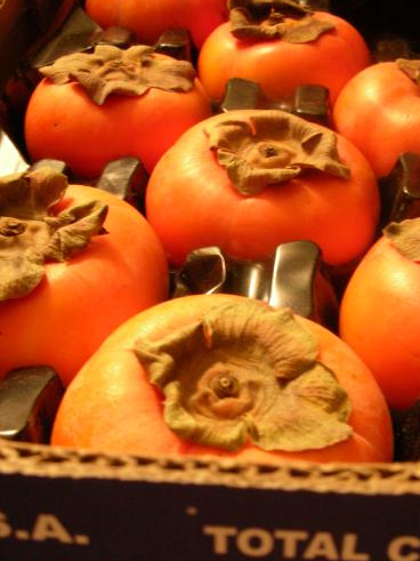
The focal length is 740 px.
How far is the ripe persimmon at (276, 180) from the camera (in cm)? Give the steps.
Opposite edges: (146, 185), (378, 190)
True size ~ 7.9 cm
Size in the image = sqrt((378 - 146)**2 + (190 - 185)**2) = 232 px
Distance = focal length * true size / size in the image = 740 * 7.9 / 232 = 25.2 cm
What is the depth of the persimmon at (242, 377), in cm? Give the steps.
Opposite edges: (59, 403), (391, 418)
True size ~ 7.8 cm
Size in the image = sqrt((391 - 59)**2 + (418 - 403)**2) = 332 px
Distance = focal length * true size / size in the image = 740 * 7.8 / 332 = 17.4 cm
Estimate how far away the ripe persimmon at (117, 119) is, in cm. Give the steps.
Opposite edges: (24, 113), (210, 113)
True size ~ 7.4 cm
Size in the image = 210 - 24 = 186 px
Distance = focal length * true size / size in the image = 740 * 7.4 / 186 = 29.4 cm
